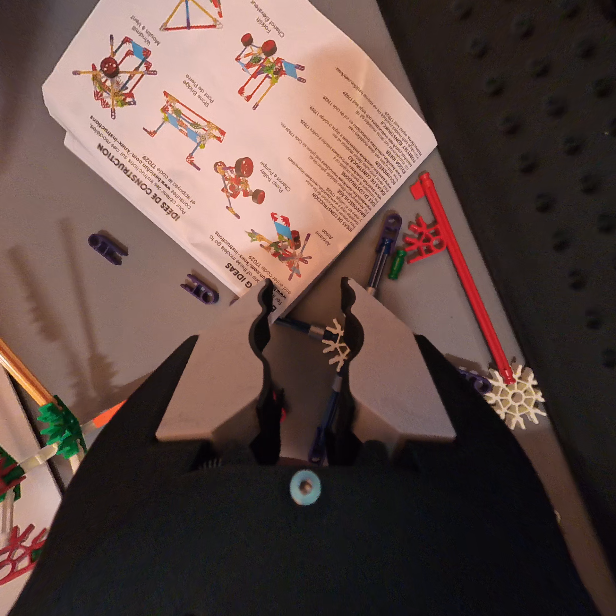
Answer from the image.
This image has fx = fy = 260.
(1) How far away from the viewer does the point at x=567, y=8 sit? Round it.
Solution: 13 centimeters.
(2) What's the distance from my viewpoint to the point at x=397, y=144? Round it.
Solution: 15 centimeters.
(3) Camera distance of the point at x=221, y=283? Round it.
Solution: 17 centimeters.
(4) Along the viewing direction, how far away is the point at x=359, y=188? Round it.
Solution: 14 centimeters.
